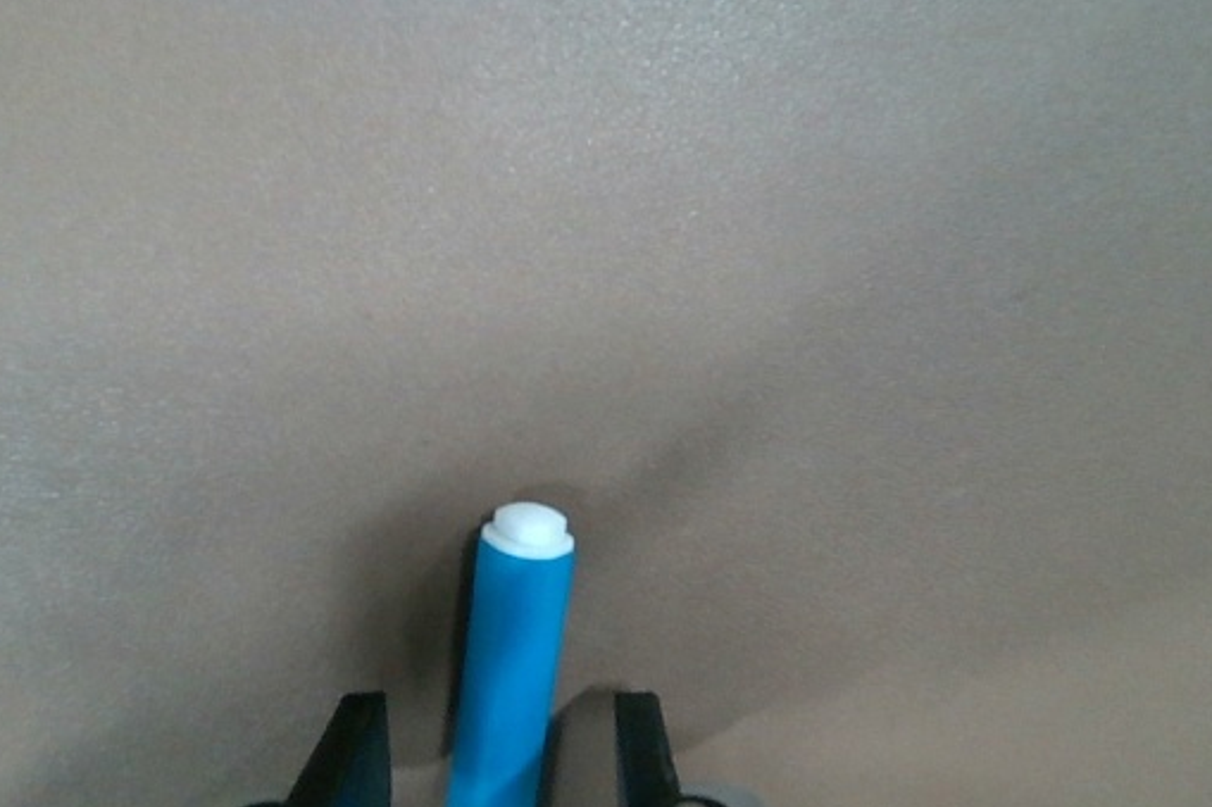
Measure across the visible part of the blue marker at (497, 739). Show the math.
Physical size ≈ 1.4 cm
Endpoints: (456, 734), (543, 746)
Apparent size = √((543 − 456)² + (746 − 734)²) = 88 px
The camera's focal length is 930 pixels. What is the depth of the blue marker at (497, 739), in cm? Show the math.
Distance = focal length × physical size / apparent size = 930 × 1.4 / 88 = 14.8 cm
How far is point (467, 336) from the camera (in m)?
0.154
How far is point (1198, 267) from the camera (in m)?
0.159
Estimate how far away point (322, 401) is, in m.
0.155
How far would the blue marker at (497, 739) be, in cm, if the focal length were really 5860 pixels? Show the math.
Distance = focal length × physical size / apparent size = 5860 × 1.4 / 88 = 93.2 cm
